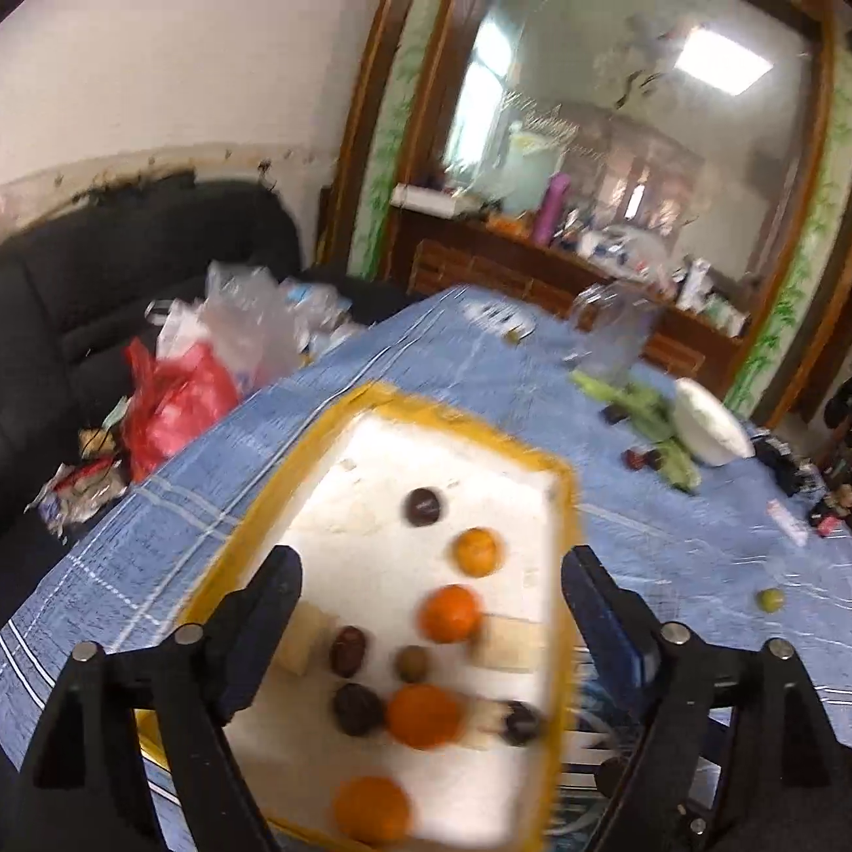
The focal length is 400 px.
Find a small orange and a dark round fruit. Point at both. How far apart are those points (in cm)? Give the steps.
Small orange: pixel (476, 552), depth ≈ 24.5 cm
Dark round fruit: pixel (423, 506), depth ≈ 26.9 cm
Gap across the image ≈ 4.2 cm
Depth gap = 26.9 - 24.5 = 2.4 cm
Total distance = sqrt(gap across the image^2 + depth gap^2) = sqrt(4.2^2 + 2.4^2) = 4.8 cm
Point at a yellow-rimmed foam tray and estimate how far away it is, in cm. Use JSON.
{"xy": [278, 485], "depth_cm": 22.4}
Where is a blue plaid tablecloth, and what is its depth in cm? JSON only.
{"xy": [697, 544], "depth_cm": 32.7}
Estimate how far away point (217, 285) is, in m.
0.611
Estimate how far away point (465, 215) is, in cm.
108.5
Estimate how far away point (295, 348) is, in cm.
71.4
